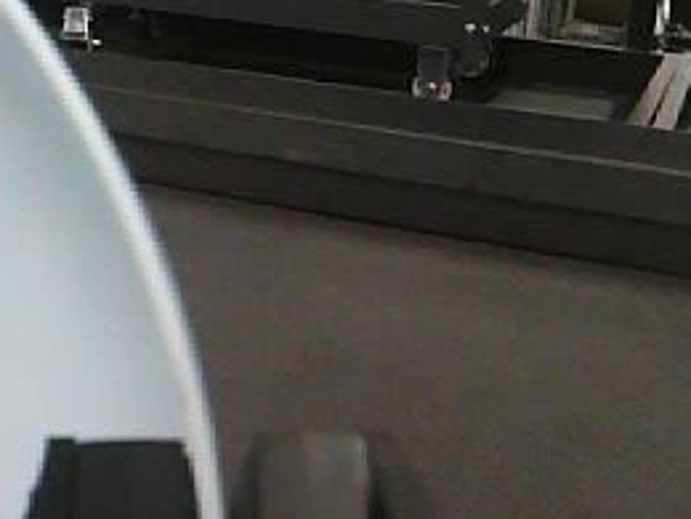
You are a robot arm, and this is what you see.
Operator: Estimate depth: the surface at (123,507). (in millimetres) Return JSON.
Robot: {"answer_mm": 100}
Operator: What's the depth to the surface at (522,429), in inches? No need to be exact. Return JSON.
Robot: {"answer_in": 30}
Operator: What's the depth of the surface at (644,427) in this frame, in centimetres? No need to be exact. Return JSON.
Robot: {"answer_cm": 79}
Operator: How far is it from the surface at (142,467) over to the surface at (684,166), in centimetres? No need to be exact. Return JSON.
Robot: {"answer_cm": 113}
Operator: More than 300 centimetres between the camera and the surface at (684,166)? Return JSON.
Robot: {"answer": false}
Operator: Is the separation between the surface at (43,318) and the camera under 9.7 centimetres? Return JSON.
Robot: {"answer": false}
